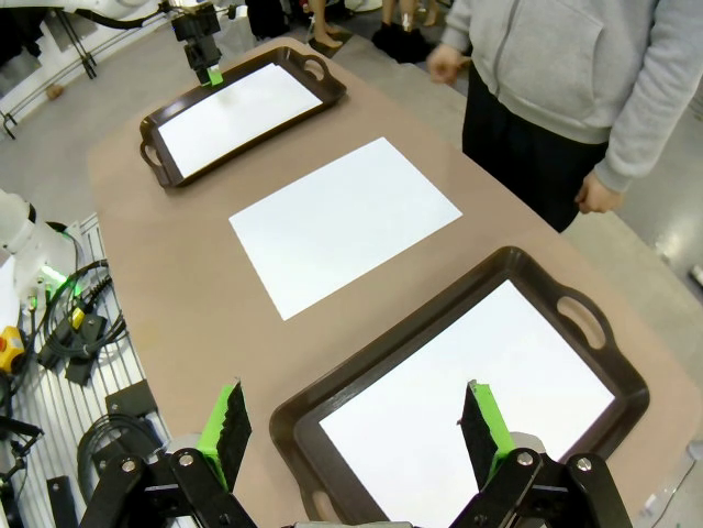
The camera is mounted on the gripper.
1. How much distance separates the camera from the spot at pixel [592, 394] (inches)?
15.9
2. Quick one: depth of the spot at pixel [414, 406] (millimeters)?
432
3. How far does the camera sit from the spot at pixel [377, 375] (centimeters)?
45.4
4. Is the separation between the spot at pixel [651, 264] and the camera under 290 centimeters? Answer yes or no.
yes
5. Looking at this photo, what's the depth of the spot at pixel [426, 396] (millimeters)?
436
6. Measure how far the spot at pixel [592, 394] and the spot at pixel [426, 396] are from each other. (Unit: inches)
8.2
